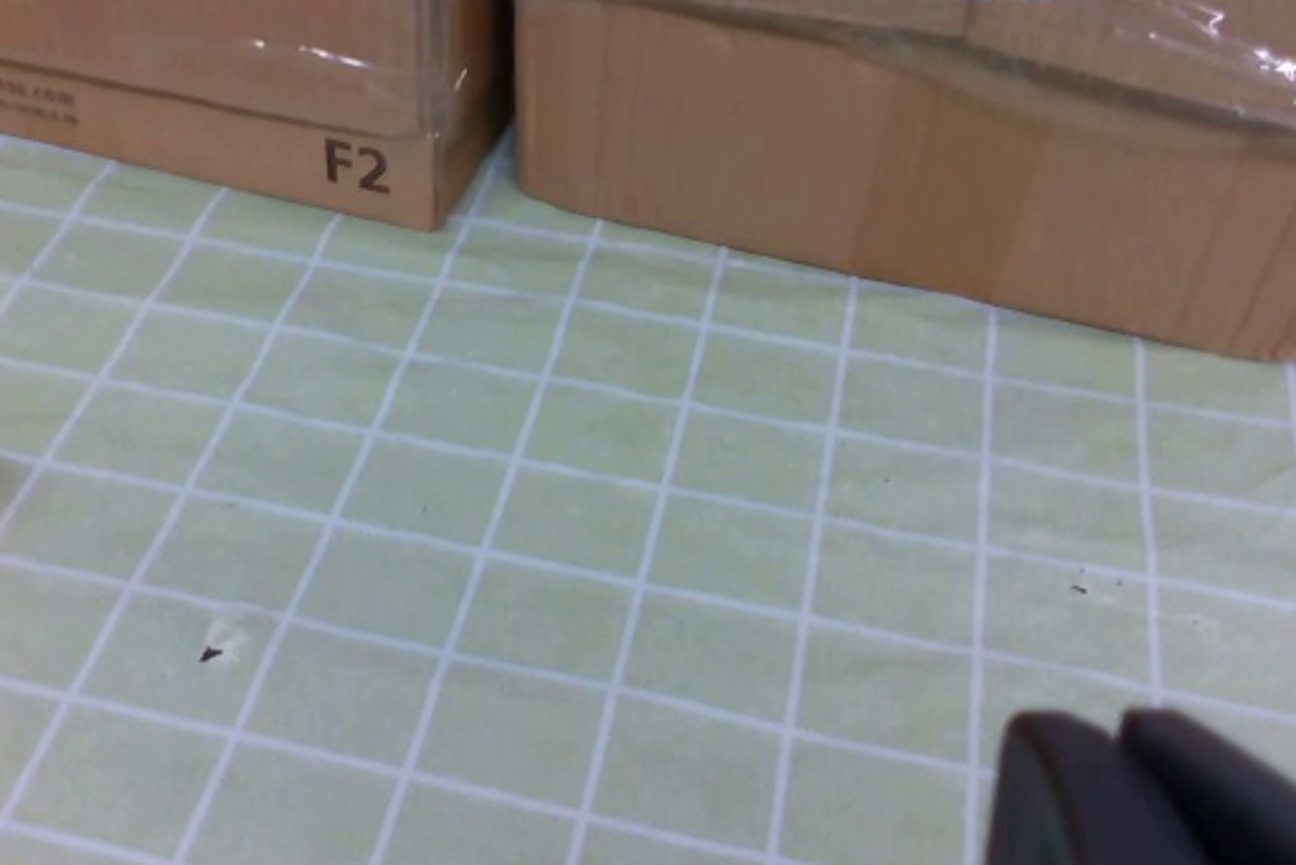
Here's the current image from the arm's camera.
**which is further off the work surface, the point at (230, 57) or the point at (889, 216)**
the point at (230, 57)

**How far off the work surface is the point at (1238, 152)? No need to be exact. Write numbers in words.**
eighty-four millimetres

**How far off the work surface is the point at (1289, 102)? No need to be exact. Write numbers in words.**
one hundred seven millimetres

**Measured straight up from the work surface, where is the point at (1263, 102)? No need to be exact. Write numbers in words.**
one hundred six millimetres

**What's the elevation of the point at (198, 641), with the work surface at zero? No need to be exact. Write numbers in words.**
zero millimetres

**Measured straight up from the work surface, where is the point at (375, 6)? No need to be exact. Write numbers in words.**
ninety-five millimetres

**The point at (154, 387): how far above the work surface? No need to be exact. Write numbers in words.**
zero millimetres

